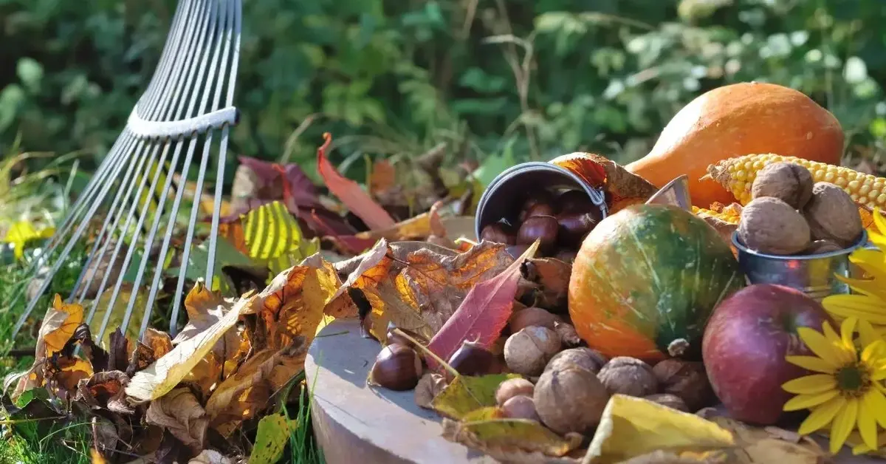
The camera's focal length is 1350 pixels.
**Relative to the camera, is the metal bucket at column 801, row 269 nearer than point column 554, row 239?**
yes

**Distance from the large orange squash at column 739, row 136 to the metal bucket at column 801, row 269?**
0.232 m

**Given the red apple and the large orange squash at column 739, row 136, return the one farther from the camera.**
the large orange squash

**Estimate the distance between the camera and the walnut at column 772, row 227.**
0.716 m

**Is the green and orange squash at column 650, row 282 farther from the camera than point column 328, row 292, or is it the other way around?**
point column 328, row 292

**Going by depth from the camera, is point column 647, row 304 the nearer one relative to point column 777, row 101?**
yes

